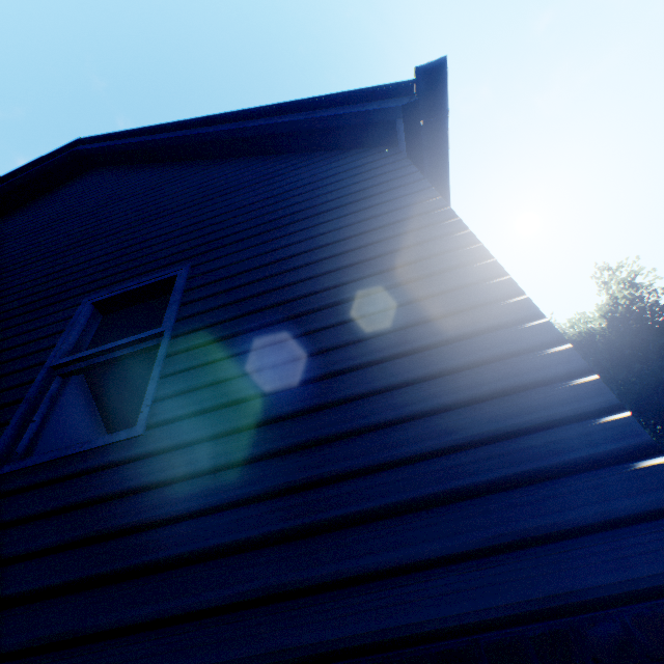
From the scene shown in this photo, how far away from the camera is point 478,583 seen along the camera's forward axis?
1002mm

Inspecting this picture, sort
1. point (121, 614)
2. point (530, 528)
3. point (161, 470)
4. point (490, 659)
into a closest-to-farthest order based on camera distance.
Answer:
point (490, 659) → point (530, 528) → point (121, 614) → point (161, 470)

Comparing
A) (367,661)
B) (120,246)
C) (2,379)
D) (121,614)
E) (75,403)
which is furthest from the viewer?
(75,403)

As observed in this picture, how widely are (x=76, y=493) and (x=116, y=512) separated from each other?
307 mm

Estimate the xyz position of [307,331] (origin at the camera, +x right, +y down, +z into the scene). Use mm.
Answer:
(-141, -3, 1917)

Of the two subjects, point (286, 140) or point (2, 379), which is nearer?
point (2, 379)

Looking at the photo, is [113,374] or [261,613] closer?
[261,613]

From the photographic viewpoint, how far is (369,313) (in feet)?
6.15

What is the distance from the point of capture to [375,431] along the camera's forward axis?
1409 millimetres

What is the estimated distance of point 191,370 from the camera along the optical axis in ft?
6.45

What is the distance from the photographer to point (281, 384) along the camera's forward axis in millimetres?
1713

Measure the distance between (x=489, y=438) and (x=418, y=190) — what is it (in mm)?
2047

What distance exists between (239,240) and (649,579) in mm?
2996

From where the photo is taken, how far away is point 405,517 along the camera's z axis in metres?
1.17

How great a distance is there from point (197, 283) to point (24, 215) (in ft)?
17.7

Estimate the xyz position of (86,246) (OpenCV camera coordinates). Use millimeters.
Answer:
(-2831, -987, 3830)

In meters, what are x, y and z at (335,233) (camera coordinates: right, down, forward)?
(0.03, -0.75, 2.53)

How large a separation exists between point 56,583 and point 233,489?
79cm

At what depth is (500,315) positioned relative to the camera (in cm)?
162

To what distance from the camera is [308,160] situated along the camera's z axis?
3.71 m

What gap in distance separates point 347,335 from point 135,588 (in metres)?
1.38

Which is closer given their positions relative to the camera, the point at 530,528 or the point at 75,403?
the point at 530,528

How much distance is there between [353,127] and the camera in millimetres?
3375
